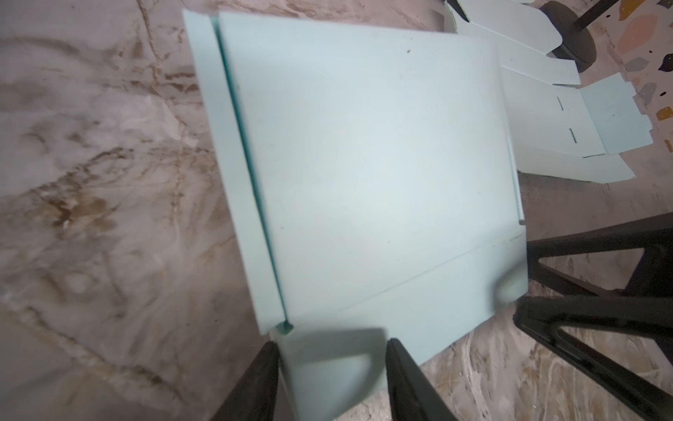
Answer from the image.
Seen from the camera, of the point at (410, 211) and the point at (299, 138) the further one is the point at (410, 211).
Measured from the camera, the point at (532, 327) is 11.4 cm away.
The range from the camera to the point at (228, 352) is 10.8 cm.
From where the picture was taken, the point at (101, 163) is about 11.1 cm away.
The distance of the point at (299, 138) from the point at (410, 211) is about 5.6 cm.
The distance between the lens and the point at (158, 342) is 10.0 cm.
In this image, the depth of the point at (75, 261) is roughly 9.8 cm.
